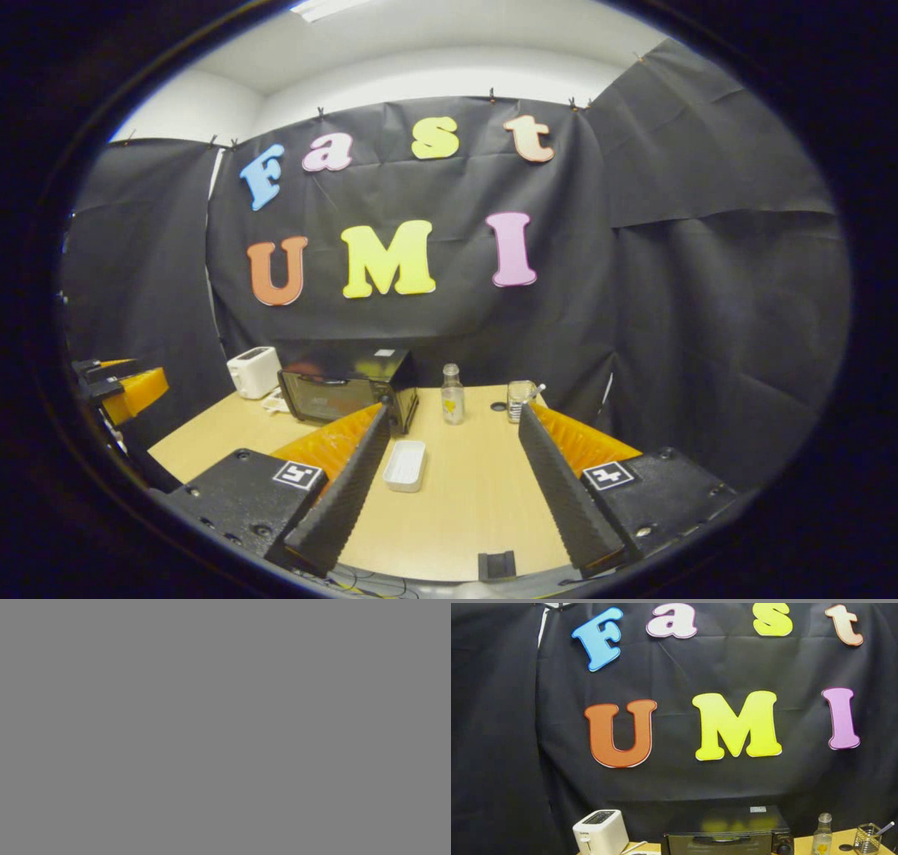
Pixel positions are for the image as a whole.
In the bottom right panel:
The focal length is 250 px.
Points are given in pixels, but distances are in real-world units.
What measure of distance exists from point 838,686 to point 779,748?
1.316 feet

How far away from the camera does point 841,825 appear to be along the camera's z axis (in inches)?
29.69

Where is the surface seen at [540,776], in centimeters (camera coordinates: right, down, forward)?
(-57.2, 20.2, 89.1)

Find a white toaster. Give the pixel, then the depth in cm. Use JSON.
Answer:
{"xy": [600, 836], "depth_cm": 63.4}

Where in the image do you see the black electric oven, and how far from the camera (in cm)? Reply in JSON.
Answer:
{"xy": [726, 846], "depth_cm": 49.3}

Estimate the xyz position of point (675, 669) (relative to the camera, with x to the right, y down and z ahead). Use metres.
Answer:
(-0.002, -0.277, 0.953)

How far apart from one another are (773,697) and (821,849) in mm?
643

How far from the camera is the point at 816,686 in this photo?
835 mm

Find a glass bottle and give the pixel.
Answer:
[824, 840]

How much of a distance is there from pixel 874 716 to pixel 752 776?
635 millimetres

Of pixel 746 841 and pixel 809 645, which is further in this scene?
pixel 809 645

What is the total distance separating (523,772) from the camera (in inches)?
31.53

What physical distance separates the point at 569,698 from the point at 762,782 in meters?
0.871

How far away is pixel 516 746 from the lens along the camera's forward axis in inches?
30.99

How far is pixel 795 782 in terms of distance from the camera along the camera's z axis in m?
0.817

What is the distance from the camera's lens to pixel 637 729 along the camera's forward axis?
0.938 meters

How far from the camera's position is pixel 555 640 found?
96.8 centimetres

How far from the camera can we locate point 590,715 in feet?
3.121

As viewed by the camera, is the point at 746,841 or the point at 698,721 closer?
the point at 746,841

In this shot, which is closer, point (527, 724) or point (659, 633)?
point (527, 724)
